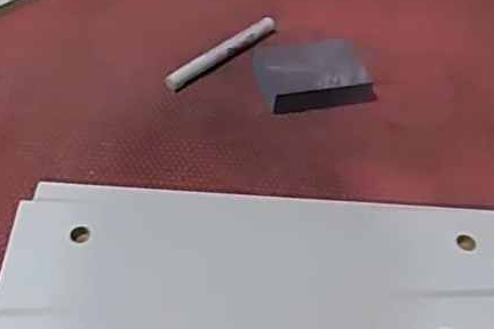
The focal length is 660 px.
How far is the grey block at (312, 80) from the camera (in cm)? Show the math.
Edges: (256, 83), (366, 69)
Real span across the line of sight ~ 11.0 cm
Span in pixels = sqrt((366 - 256)**2 + (83 - 69)**2) = 111 px
Depth = focal length * real span / span in pixels = 660 * 11.0 / 111 = 65.4 cm
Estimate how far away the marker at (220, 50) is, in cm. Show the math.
Edges: (167, 86), (274, 20)
Real span across the line of sight ~ 13.1 cm
Span in pixels = sqrt((274 - 167)**2 + (86 - 20)**2) = 126 px
Depth = focal length * real span / span in pixels = 660 * 13.1 / 126 = 68.6 cm
